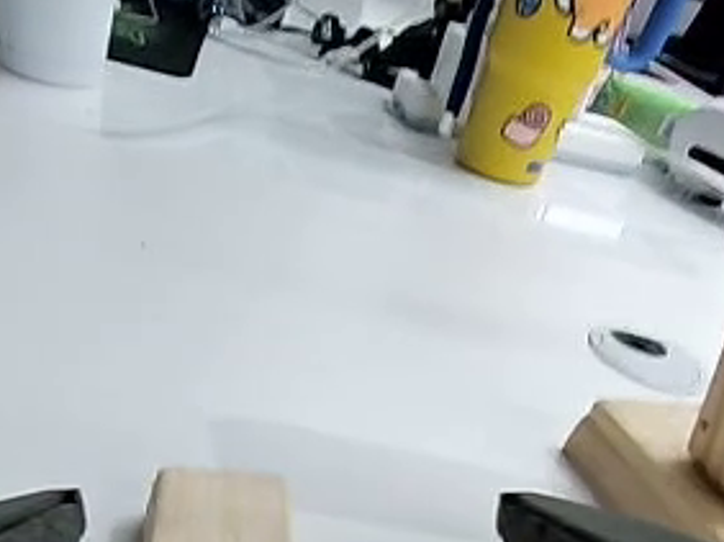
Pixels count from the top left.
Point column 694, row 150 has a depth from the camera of 736 millimeters.
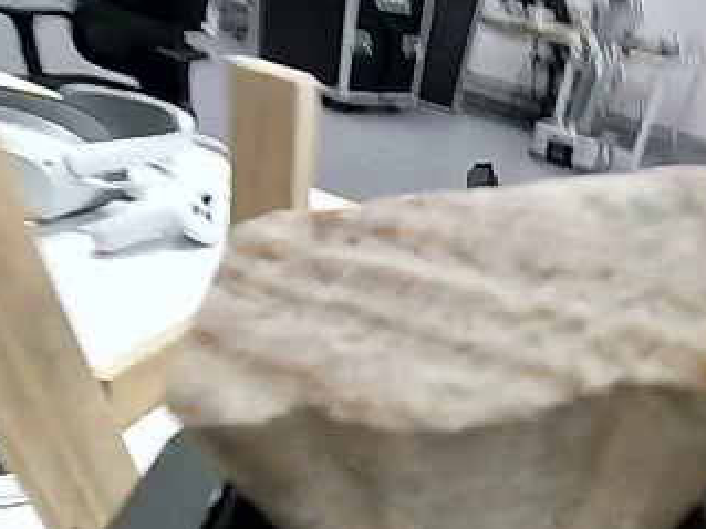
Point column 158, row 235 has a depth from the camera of 698 millimeters.
